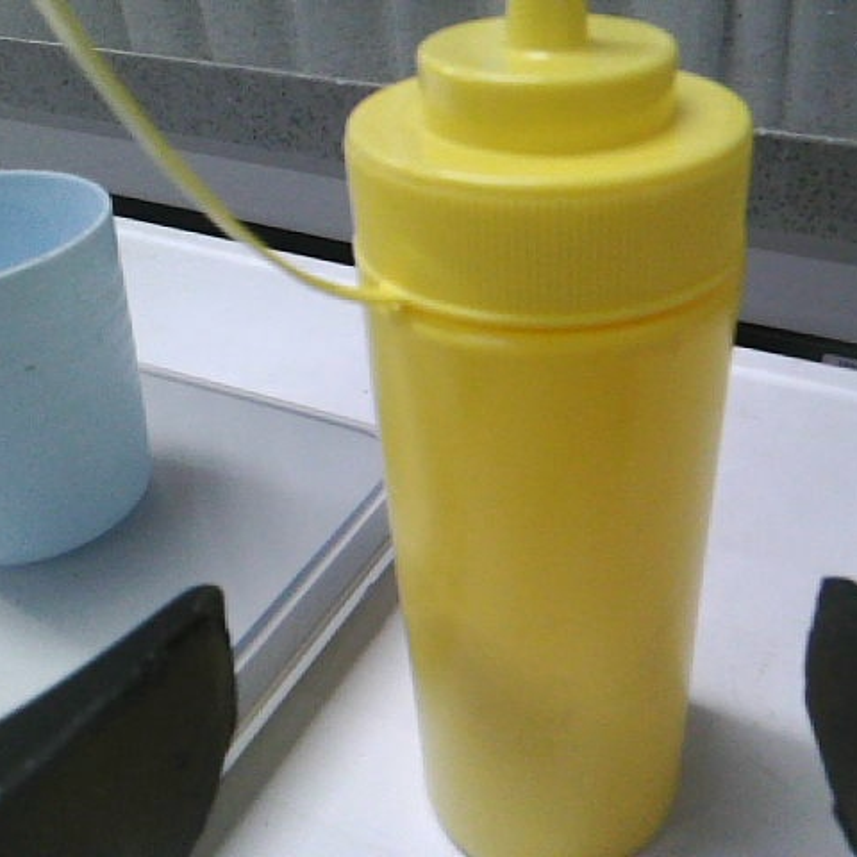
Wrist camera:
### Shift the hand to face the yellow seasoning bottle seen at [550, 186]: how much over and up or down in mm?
Right by 1 millimeter and up by 58 millimeters

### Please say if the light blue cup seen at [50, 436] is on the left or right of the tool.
Left

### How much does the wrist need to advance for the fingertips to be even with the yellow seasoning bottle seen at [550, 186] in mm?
14 millimeters

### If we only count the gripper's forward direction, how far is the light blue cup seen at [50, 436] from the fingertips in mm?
97 millimeters

